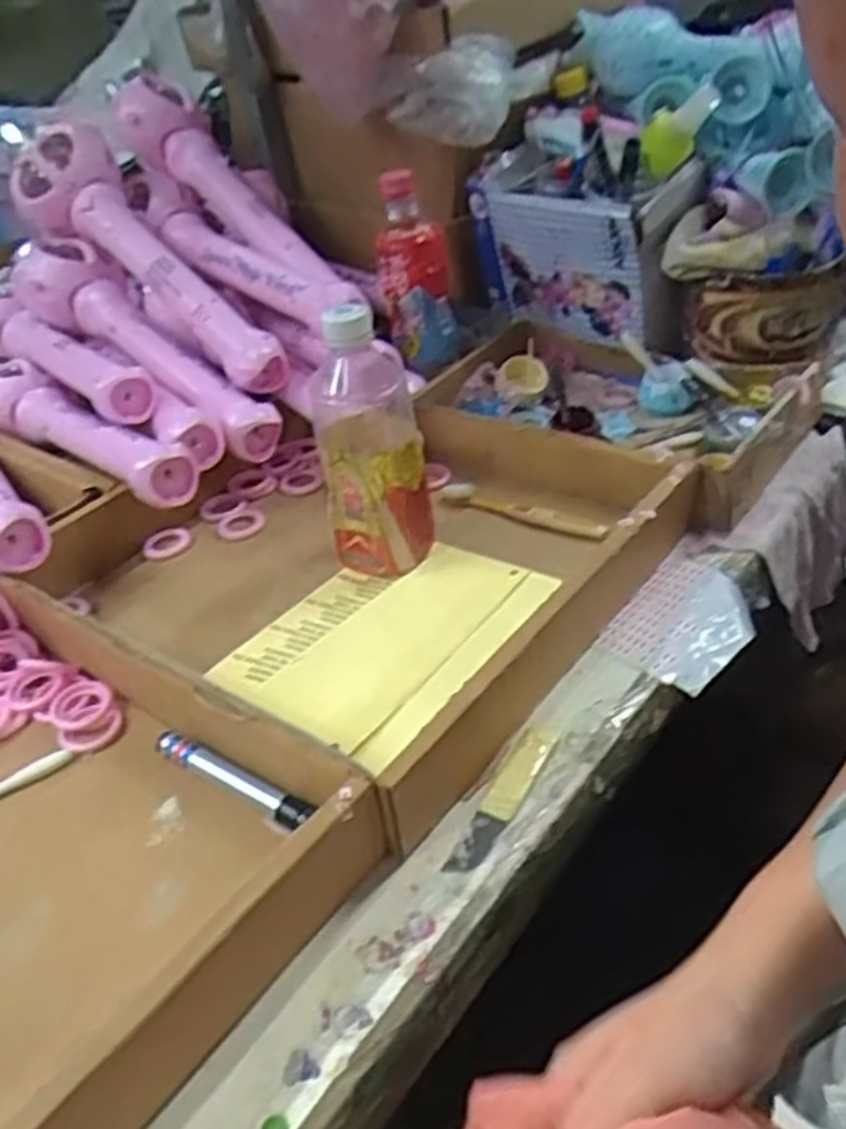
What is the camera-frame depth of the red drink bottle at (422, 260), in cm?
79.1
